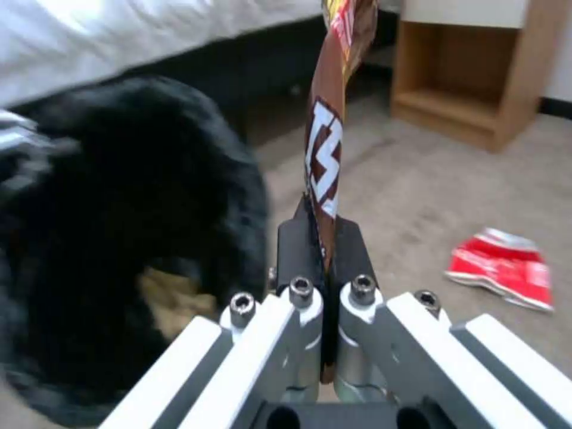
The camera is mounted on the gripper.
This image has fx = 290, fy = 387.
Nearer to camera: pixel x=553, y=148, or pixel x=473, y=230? That would be pixel x=473, y=230.
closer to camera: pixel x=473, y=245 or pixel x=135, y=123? Pixel x=135, y=123.
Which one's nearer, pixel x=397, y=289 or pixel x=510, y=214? Going with pixel x=397, y=289.
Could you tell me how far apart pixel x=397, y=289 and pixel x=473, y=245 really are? About 17.0 cm apart.
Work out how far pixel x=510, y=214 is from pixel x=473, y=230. I'd say 11.9 cm.
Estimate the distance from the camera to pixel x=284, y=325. Maybe 7.6 cm.
